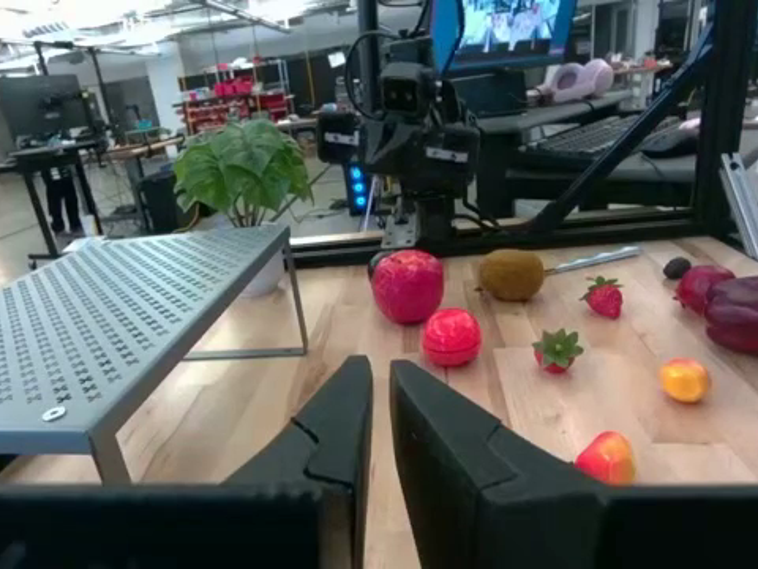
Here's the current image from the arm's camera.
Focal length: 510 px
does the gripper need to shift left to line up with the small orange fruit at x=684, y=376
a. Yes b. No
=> b. No
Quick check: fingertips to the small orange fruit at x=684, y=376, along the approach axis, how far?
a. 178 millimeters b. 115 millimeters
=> a. 178 millimeters
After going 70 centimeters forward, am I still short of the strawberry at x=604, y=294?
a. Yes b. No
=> b. No
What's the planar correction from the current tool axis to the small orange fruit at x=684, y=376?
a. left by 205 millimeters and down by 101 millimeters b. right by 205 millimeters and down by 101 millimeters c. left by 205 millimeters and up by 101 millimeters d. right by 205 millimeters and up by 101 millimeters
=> b. right by 205 millimeters and down by 101 millimeters
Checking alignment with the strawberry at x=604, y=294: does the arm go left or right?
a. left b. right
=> b. right
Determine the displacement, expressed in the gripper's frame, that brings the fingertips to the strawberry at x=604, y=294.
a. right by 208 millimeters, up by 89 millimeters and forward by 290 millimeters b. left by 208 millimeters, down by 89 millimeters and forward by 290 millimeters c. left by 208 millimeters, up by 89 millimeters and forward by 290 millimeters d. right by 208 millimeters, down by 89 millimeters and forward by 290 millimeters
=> d. right by 208 millimeters, down by 89 millimeters and forward by 290 millimeters
